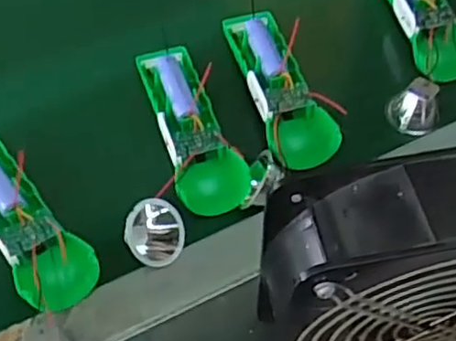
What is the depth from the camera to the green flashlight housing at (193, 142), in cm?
49.0
